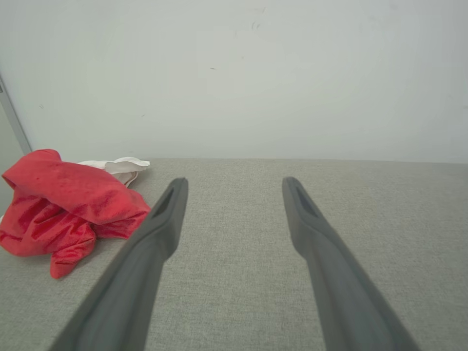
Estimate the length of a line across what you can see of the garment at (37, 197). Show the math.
True size ~ 11.0 cm
Edges: (3, 173), (96, 238)
Size in the image = sqrt((96 - 3)**2 + (238 - 173)**2) = 113 px
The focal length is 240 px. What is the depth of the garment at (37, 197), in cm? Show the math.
Depth = focal length * true size / size in the image = 240 * 11.0 / 113 = 23.4 cm
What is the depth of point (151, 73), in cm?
60.7
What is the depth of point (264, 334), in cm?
19.0
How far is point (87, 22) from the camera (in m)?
0.558
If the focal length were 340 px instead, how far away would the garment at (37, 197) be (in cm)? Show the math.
Depth = focal length * true size / size in the image = 340 * 11.0 / 113 = 33.1 cm
